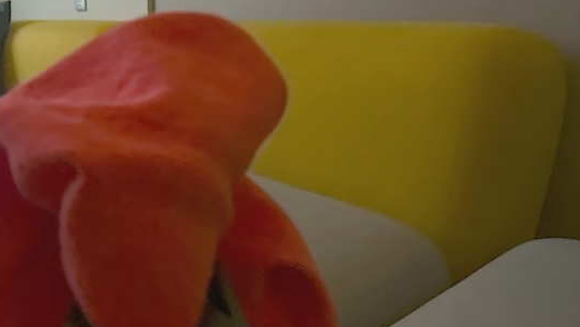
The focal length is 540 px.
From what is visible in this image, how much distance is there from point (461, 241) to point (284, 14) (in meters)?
0.653

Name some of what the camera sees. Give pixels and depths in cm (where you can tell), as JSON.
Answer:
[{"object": "red garment", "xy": [109, 192]}, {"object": "yellow sofa", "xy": [401, 104], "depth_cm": 95.9}]

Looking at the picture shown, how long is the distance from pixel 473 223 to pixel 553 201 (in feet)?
0.680

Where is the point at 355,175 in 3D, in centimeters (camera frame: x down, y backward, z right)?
(2.1, -103.0, 11.2)

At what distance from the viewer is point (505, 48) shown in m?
0.881

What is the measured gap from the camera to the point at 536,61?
884 millimetres

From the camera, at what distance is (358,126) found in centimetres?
101.7

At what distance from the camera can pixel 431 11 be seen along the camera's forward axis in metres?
1.083

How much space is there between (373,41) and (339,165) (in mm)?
228

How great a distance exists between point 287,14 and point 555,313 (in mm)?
861

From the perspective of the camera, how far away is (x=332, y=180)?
106.5 cm

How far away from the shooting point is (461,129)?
90.4 centimetres

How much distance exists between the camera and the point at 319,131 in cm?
107.3

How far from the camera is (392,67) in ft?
3.158

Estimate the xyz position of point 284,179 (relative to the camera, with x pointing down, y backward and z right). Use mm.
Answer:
(33, -1143, -14)
